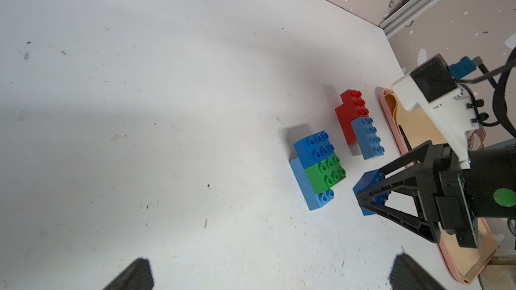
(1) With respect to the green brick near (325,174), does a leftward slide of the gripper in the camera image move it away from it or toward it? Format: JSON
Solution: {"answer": "away from it"}
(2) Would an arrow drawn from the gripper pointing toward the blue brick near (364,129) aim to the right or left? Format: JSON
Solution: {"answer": "right"}
